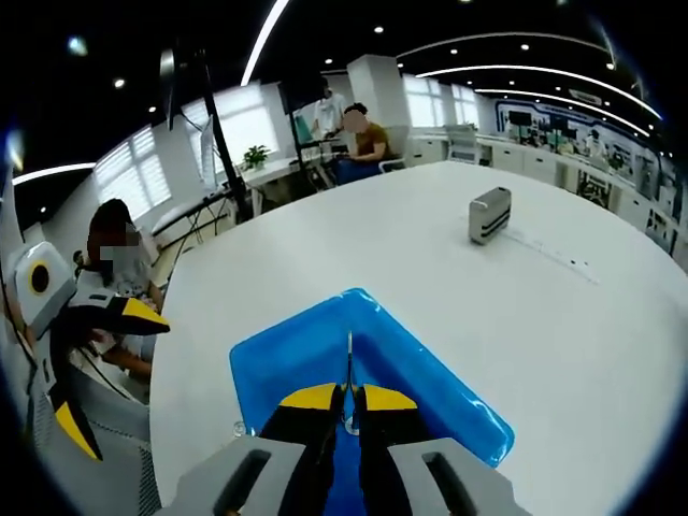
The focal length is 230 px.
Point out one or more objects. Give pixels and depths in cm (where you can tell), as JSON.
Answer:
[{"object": "tweezers", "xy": [350, 359]}, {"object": "container", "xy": [269, 355], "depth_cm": 17.0}]

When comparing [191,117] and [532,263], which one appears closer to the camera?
[532,263]

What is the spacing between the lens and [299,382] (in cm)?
17.9

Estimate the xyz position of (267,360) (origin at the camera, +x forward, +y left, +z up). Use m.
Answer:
(0.170, 0.066, -0.072)

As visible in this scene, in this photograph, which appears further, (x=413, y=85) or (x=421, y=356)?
(x=413, y=85)

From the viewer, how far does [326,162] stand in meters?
1.942

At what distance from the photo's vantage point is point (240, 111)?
2898mm

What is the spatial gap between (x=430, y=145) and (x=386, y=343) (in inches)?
122.98

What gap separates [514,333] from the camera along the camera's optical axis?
0.173 meters

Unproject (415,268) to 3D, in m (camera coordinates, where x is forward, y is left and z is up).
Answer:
(0.287, -0.089, 0.007)

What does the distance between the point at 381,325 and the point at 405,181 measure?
597 mm

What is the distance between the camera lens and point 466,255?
0.289 m

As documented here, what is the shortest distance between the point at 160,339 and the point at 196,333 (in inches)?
3.30

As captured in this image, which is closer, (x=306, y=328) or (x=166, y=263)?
(x=306, y=328)

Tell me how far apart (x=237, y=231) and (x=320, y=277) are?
1.247 feet

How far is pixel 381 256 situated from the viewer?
1.063ft

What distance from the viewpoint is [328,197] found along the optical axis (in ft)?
2.043

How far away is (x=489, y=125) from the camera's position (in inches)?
177.45
